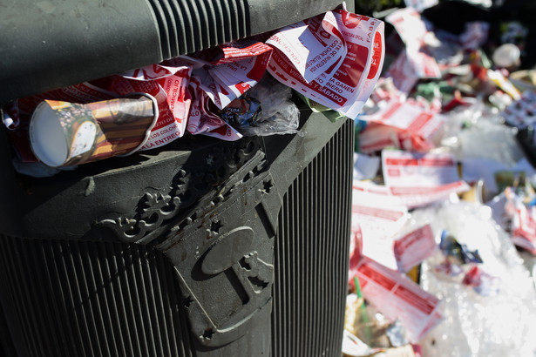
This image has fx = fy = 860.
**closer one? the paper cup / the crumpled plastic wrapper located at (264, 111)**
The paper cup

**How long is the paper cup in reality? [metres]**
0.102 m

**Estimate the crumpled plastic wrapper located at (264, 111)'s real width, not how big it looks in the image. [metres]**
0.075 m

